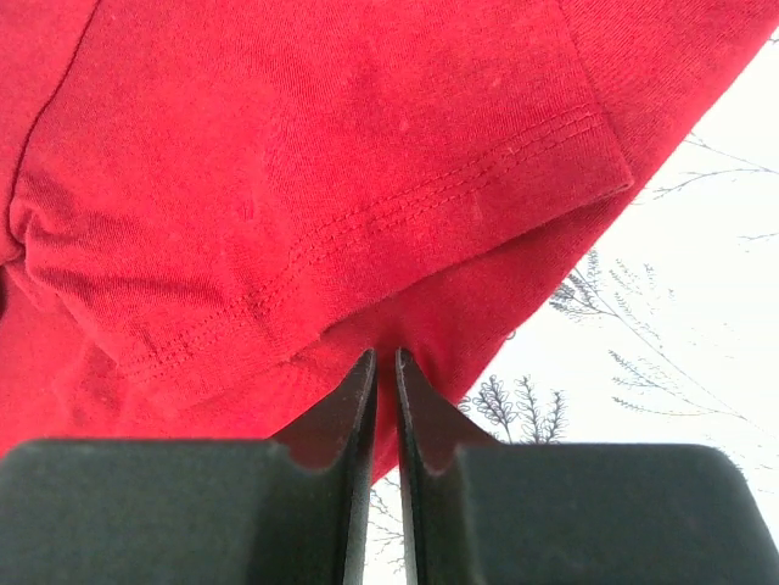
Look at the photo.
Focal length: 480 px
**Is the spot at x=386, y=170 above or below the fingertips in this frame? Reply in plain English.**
In the frame, the spot at x=386, y=170 is above the fingertips.

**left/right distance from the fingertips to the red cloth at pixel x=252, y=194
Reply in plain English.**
4.3 centimeters left, approximately.

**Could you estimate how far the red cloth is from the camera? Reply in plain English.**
15.4 centimeters or so.

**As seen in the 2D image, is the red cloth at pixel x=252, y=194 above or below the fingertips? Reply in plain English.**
In the 2D image, the red cloth at pixel x=252, y=194 is above the fingertips.

